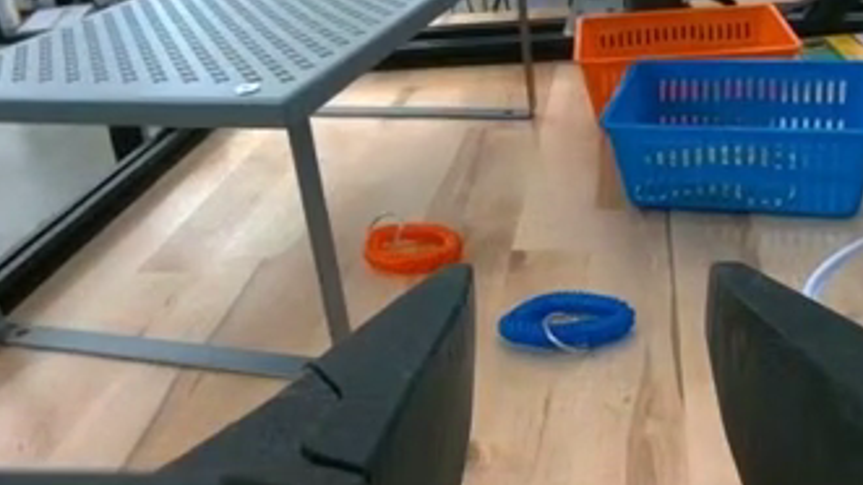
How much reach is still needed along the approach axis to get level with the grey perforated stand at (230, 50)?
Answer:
289 mm along the approach axis.
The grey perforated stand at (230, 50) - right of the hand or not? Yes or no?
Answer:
No.
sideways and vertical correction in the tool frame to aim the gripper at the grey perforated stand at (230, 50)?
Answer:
You'd move 146 mm left and 37 mm down.
